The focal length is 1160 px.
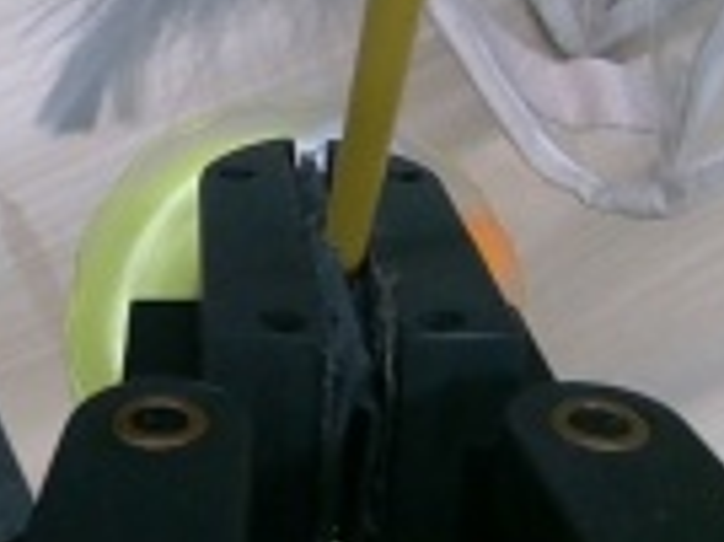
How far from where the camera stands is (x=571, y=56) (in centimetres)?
38.0

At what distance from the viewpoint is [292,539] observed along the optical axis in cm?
9.0

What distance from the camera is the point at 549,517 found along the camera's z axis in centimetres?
7.1

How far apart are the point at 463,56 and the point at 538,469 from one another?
0.201 metres

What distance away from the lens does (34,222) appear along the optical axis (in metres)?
0.371

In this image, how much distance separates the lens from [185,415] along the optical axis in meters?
0.076

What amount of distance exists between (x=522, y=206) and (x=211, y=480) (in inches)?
12.49

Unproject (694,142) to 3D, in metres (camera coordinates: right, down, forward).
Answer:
(0.104, -0.042, 0.383)

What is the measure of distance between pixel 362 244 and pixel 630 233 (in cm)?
28.1

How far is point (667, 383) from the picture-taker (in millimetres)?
378

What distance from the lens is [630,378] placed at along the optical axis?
378mm

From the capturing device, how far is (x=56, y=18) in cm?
37.6

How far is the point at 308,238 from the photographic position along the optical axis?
11.2 cm

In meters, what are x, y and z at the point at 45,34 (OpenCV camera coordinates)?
(-0.106, -0.079, 0.375)

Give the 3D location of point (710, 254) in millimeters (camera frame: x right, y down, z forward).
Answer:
(107, -6, 381)
